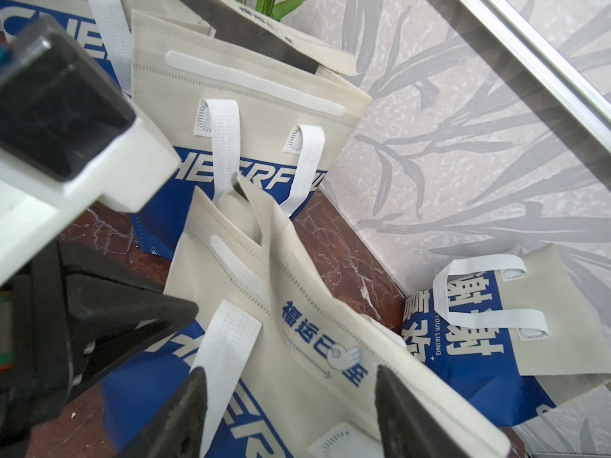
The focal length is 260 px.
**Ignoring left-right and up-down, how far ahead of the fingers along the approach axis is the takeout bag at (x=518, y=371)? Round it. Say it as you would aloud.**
fourteen centimetres

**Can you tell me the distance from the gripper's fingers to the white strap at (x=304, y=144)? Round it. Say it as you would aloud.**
nineteen centimetres

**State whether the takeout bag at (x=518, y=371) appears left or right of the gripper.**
right

